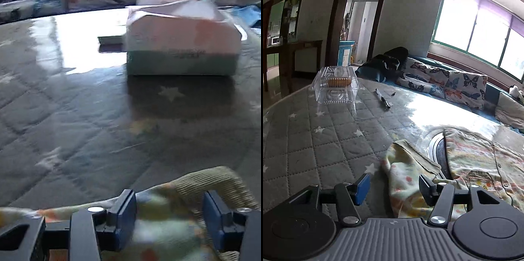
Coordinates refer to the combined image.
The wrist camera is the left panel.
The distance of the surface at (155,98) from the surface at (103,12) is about 28.8 cm.
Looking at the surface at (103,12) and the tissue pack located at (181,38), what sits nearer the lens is the tissue pack located at (181,38).
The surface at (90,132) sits 22.8 cm from the camera.
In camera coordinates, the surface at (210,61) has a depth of 26.9 cm.
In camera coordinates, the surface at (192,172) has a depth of 18.6 cm.
